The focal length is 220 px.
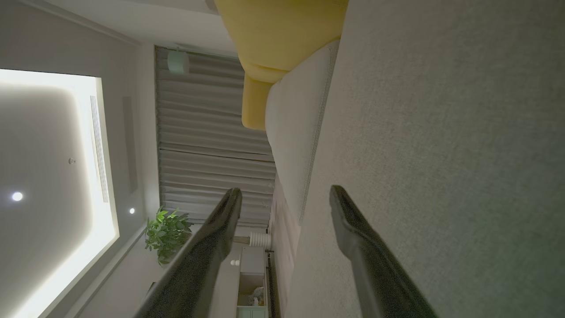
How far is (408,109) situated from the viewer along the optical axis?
0.171m

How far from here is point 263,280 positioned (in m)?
2.791

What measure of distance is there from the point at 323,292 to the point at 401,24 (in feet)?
1.021

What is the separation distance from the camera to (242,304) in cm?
266.2

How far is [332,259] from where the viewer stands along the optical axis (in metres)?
0.273

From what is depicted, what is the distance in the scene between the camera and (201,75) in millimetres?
3309

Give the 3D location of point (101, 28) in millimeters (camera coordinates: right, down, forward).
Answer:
(-1953, -1602, 2243)

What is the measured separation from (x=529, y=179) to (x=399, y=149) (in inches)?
3.39

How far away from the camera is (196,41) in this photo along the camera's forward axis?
2.432 meters

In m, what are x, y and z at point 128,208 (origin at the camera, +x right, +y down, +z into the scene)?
(-2.397, 0.492, 3.347)

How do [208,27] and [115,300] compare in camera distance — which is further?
[115,300]

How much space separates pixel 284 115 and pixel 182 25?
1648 mm

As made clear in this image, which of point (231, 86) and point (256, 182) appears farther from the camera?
point (256, 182)

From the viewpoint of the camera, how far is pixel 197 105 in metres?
3.439

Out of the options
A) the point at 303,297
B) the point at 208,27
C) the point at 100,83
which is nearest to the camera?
the point at 303,297

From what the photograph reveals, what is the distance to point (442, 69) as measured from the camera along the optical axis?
5.65 inches

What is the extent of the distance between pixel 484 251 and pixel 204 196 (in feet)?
13.550

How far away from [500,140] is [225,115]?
3715mm

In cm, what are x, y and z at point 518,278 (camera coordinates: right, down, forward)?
(11.5, 4.9, 10.0)

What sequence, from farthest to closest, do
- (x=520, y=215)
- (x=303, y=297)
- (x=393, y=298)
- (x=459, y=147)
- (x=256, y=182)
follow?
1. (x=256, y=182)
2. (x=303, y=297)
3. (x=459, y=147)
4. (x=520, y=215)
5. (x=393, y=298)

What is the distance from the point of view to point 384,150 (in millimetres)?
195

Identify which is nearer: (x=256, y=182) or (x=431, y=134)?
(x=431, y=134)

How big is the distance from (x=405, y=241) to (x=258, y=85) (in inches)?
107.06
